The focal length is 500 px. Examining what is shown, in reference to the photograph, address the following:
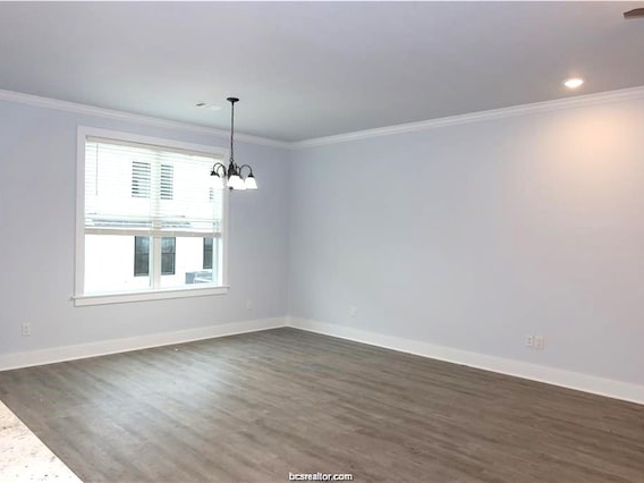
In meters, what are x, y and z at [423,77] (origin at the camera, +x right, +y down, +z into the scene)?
(0.83, -1.33, 4.07)

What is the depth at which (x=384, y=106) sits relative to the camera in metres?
5.01

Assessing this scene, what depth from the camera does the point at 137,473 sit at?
2.82m

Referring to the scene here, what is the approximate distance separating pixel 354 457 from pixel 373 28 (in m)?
2.66

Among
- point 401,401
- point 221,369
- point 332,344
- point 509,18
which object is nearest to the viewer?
point 509,18

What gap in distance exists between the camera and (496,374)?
16.5ft

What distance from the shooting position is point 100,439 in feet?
10.7

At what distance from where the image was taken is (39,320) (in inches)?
198

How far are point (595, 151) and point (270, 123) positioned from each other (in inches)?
133

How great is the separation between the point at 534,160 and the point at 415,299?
201 centimetres

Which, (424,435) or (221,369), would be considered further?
(221,369)

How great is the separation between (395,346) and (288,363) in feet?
4.71

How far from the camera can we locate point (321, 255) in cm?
690

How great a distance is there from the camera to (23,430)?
4.02 feet

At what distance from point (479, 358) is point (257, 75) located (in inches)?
142

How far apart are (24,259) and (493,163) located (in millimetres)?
4824

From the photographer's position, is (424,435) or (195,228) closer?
(424,435)

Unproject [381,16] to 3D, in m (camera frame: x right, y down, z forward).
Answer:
(0.35, -1.31, 2.92)

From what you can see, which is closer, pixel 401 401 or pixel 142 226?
pixel 401 401

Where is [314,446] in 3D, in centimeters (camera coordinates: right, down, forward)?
(-5, 133, 324)

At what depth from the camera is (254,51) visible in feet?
11.5

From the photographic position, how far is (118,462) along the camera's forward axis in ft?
9.69

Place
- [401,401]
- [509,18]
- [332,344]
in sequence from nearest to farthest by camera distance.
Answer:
[509,18] → [401,401] → [332,344]
